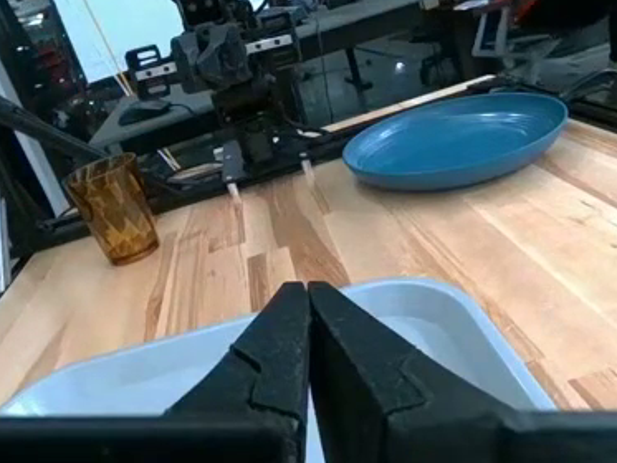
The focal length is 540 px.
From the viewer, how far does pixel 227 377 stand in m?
0.07

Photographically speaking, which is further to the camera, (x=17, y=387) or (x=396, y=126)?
(x=396, y=126)

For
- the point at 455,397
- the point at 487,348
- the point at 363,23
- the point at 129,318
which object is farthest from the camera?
the point at 363,23

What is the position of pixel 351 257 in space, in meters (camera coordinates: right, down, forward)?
(0.038, 0.023, 0.502)

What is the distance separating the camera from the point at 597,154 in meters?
0.56

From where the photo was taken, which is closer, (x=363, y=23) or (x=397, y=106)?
(x=397, y=106)

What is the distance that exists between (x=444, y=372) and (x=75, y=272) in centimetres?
65.9

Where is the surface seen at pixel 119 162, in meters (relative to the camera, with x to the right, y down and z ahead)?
(-0.228, -0.083, 0.626)

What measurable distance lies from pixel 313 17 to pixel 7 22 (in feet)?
9.69

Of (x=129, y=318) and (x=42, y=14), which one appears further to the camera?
(x=42, y=14)

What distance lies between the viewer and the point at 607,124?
2.018ft

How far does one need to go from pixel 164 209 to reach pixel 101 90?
9.165 ft

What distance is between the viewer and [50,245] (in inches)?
29.86

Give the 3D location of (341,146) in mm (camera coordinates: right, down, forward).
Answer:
(45, -121, 766)

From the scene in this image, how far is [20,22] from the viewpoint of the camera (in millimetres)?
3250

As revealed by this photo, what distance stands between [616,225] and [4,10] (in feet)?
12.53

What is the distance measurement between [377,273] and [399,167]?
0.22 metres

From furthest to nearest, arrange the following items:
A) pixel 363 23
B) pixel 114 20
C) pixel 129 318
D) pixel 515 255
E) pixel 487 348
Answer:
pixel 114 20
pixel 363 23
pixel 129 318
pixel 515 255
pixel 487 348

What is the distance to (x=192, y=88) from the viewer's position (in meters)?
0.54

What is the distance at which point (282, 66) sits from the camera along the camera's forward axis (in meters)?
0.57

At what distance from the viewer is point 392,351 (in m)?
0.08

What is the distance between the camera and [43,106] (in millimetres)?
3470

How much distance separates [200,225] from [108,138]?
21.01 inches
